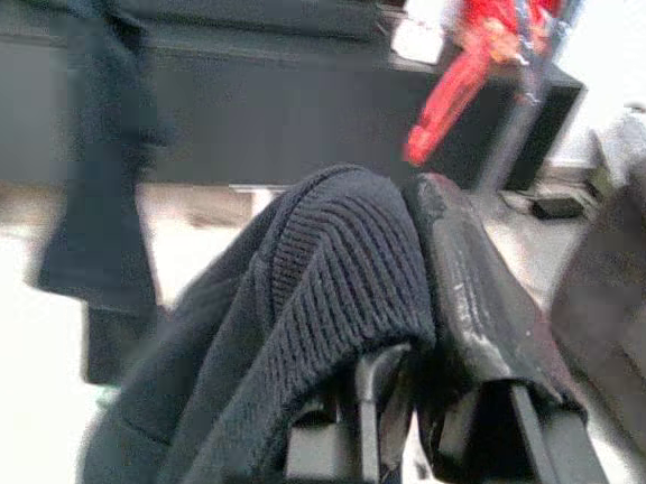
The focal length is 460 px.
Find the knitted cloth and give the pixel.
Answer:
[337,267]

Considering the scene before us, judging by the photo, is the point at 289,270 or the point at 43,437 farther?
the point at 43,437

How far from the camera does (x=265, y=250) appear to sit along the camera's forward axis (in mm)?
83

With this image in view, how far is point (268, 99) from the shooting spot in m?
0.96

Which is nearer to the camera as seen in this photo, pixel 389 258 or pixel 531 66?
pixel 389 258

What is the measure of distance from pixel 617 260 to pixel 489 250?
1000mm

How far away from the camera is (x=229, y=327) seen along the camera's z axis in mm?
90

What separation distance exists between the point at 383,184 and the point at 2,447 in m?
0.99

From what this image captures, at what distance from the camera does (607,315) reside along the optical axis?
913mm

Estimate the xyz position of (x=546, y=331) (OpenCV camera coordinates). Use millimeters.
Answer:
(35, 14, 70)

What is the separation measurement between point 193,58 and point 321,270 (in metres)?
0.92

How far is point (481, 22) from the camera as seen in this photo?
1.12 meters

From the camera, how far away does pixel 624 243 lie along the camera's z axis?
0.88 metres

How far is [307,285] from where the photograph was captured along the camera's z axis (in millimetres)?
63

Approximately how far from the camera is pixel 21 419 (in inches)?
33.44

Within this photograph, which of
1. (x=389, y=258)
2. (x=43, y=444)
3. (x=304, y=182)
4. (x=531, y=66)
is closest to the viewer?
(x=389, y=258)

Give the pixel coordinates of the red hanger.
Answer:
[454, 87]

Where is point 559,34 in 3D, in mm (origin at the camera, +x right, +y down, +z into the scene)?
(278, -245, 518)

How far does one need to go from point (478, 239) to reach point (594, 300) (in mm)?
1042
